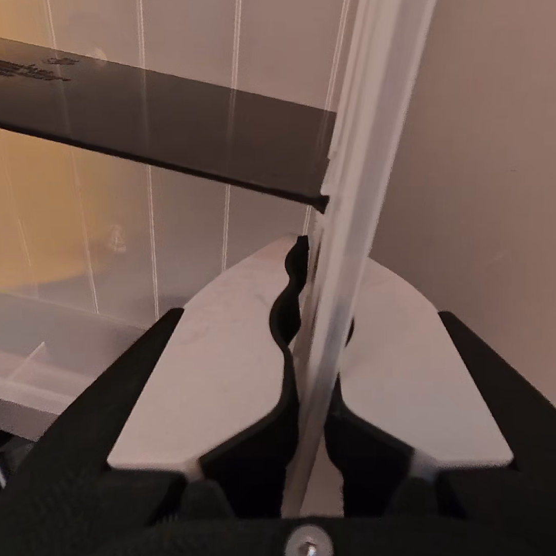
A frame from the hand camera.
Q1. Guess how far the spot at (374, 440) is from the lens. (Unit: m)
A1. approx. 0.067 metres

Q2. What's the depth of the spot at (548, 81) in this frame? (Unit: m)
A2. approx. 0.149 metres

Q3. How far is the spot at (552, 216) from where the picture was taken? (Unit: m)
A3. approx. 0.164 metres

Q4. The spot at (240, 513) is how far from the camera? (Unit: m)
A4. approx. 0.114 metres

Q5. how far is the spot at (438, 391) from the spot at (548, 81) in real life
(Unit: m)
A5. approx. 0.145 metres

